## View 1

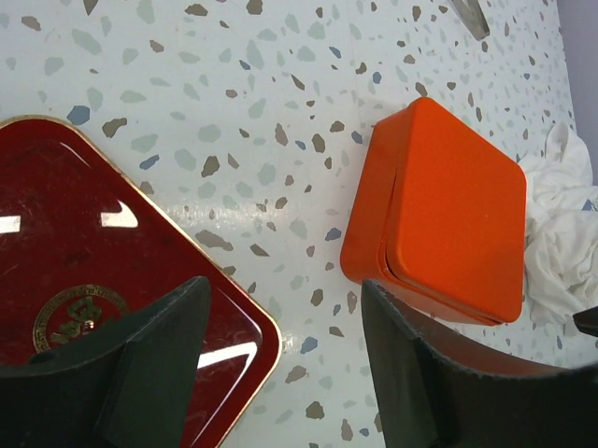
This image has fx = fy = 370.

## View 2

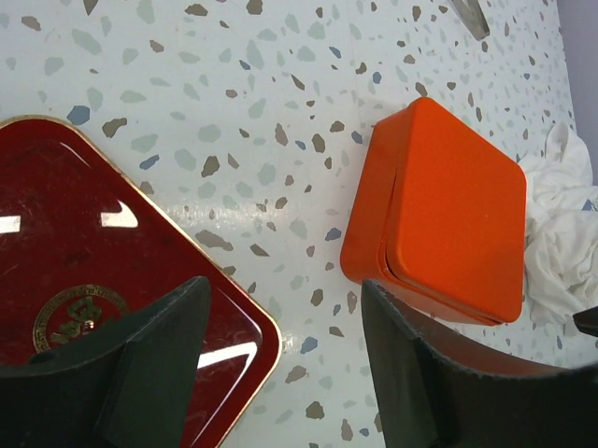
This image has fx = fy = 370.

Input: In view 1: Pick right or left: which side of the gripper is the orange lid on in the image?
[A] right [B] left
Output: [A] right
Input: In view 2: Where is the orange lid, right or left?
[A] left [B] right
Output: [B] right
